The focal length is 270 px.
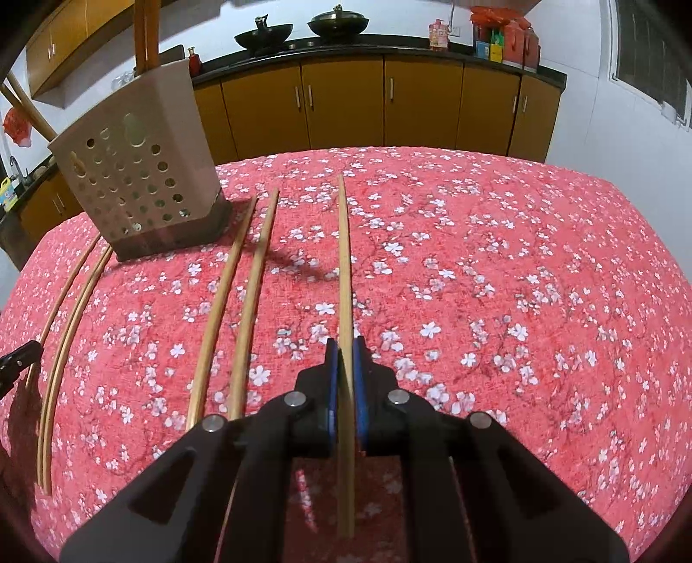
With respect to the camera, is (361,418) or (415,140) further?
(415,140)

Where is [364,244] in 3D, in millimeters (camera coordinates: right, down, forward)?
(14, -26, 182)

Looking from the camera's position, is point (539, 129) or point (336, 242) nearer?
point (336, 242)

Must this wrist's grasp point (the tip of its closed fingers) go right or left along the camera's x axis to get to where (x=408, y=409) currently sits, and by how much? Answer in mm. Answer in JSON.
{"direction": "right", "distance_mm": 17}

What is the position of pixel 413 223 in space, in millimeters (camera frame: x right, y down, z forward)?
(53, -45, 196)

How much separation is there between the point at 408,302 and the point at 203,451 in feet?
0.415

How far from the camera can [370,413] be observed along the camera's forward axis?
0.069m

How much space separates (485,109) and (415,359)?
5.052 feet

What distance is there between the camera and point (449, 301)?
0.483 ft

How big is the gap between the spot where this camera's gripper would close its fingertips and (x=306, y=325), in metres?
0.029

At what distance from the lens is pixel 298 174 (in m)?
0.254

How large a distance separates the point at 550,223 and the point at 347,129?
120.2cm

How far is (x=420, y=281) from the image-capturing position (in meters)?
0.159

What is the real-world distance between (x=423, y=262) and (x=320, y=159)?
0.597ft

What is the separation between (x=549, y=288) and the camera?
148 millimetres

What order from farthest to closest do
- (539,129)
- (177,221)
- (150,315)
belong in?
(539,129) > (177,221) > (150,315)

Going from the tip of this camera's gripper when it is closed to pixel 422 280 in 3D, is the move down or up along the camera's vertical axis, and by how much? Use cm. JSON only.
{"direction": "up", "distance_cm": 3.8}

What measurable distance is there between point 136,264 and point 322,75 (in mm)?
1182

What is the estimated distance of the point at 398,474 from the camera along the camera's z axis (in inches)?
3.56

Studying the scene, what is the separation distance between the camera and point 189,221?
0.586 feet

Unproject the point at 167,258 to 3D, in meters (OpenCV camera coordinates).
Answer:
(-0.151, -0.021, 0.188)

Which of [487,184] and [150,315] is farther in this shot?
[487,184]

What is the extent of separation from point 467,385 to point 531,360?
44 mm

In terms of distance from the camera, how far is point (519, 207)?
0.696 ft

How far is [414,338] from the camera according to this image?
0.134 meters

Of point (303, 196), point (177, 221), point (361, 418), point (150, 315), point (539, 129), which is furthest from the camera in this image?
point (539, 129)

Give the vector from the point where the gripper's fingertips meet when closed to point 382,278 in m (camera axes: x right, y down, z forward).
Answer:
(0.022, -0.039, 0.032)
